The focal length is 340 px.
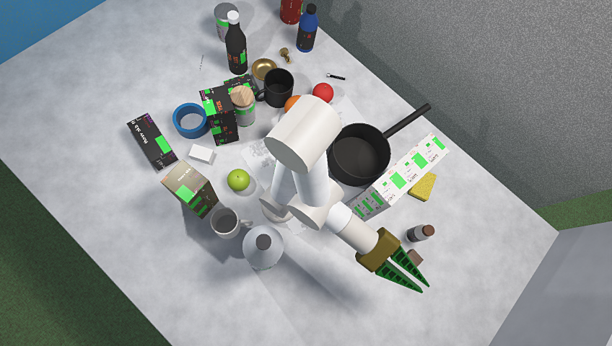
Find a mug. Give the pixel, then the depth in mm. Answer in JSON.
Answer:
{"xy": [276, 84], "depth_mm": 1116}

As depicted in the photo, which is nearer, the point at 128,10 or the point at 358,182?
the point at 358,182

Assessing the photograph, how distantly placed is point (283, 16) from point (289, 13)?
0.03m

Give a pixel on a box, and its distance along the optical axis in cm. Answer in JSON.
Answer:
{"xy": [220, 114], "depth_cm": 86.0}

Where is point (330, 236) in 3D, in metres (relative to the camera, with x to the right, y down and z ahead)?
(0.070, 0.184, 0.991)

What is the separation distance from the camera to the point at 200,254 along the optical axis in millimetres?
933

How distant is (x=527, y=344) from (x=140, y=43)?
4.540ft

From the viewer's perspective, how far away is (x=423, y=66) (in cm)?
126.6

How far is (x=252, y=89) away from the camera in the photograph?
1073 millimetres

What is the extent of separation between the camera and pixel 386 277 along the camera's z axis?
720 mm

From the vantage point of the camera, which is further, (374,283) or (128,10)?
(128,10)

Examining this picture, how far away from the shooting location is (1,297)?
1.46m

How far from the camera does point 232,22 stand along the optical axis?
0.91 meters

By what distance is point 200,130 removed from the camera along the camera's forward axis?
3.281 ft

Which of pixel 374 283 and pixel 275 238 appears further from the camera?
pixel 374 283

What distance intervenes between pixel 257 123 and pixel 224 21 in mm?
322

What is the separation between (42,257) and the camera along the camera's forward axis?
1523mm

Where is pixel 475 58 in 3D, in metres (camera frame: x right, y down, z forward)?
(0.538, -0.365, 1.091)

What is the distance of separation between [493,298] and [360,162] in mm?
548
